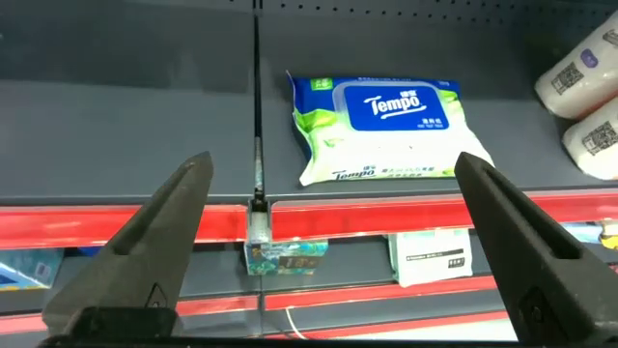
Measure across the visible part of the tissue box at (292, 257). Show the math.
True size ≈ 13.2 cm
Opposite edges: (247, 260), (322, 256)
Size in pixels = sqrt((322 - 247)^2 + (260 - 256)^2) = 75 px
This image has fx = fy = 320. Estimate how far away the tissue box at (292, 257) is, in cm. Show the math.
Distance from the camera = focal length * true size / size in pixels = 320 * 13.2 / 75 = 56.3 cm
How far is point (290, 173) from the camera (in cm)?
30.6
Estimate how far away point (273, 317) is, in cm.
68.8
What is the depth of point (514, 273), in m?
0.086
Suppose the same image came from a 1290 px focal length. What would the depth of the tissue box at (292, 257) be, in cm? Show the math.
Distance from the camera = focal length * true size / size in pixels = 1290 * 13.2 / 75 = 227.0 cm
